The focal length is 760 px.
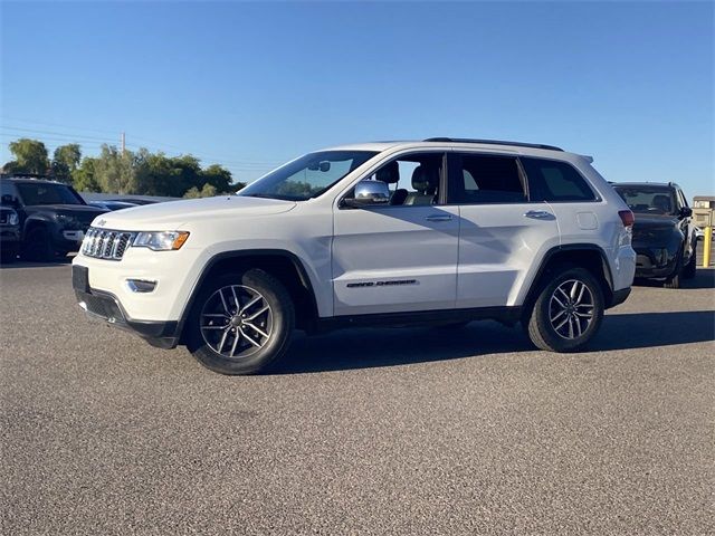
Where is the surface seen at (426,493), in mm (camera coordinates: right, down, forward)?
(337, 1103, 3736)

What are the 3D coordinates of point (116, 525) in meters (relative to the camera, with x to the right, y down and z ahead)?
(-1.05, 1.12, 3.31)

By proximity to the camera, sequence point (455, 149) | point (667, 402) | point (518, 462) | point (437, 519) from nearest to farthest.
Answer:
point (437, 519), point (518, 462), point (667, 402), point (455, 149)

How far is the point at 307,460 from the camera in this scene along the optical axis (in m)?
4.14

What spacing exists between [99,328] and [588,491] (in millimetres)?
5385

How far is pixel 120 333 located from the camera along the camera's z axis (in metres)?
7.39

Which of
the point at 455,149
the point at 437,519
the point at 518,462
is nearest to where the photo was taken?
the point at 437,519

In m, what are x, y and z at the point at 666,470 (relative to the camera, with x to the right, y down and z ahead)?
(1.69, 1.11, 4.16)

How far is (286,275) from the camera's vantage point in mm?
6082

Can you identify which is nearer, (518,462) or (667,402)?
(518,462)

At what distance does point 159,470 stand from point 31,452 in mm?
780

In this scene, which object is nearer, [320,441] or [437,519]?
[437,519]

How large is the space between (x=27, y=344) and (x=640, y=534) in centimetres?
552

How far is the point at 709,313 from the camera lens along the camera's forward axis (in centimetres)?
1012

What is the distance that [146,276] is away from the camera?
219 inches

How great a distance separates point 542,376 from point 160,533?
3745 millimetres

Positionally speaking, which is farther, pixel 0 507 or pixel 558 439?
pixel 558 439

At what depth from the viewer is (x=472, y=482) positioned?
3885 mm

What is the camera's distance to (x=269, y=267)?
5.99 meters

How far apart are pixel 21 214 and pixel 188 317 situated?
11751mm

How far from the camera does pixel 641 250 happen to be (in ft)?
40.9

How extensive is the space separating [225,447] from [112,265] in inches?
80.8

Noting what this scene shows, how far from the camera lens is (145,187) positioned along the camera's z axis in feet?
236
